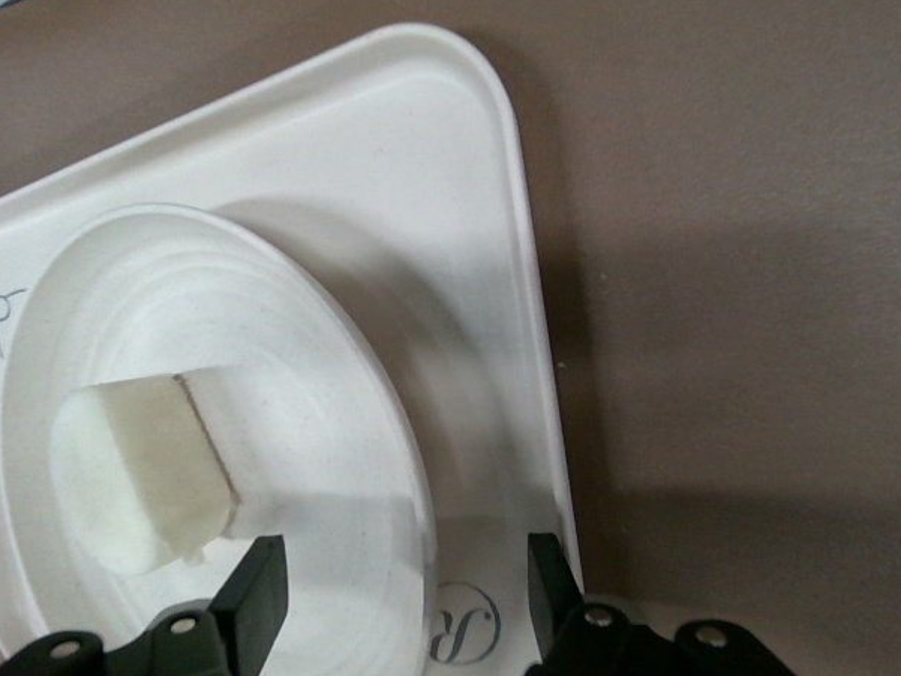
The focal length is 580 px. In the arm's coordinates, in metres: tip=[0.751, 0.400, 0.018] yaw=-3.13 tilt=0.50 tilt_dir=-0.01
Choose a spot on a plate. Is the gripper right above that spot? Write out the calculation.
Plate: at (162, 290)
Going straight down, the gripper lands at: (417, 548)
Offset right in the image ≈ -0.094 m
Offset up in the image ≈ 0.076 m
Image right, in the arm's axes = (cos(yaw), sin(yaw)) = (cos(-3.13), sin(-3.13)) = (-1.000, -0.012)
Image up, in the arm's axes = (-sin(yaw), cos(yaw)) = (0.012, -1.000)
Move = offset right × image right + offset up × image up = -0.094 × (-1.000, -0.012) + 0.076 × (0.012, -1.000) = (0.095, -0.075) m
Target = tip + move = (0.751, 0.400) + (0.095, -0.075) = (0.846, 0.325) m
Distance to move = √(0.095² + (-0.075)²) = 0.121 m
Lined up (within 0.02 m)? 0.121 ≥ 0.02, so no
